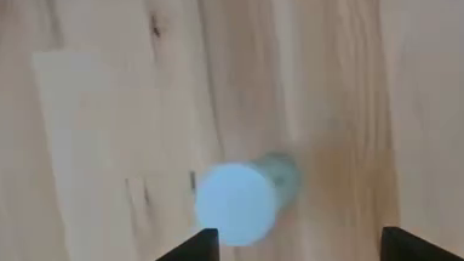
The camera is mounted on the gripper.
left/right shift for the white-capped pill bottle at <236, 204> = 1.9 centimetres to the left
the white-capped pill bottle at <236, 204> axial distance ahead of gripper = 1.0 centimetres
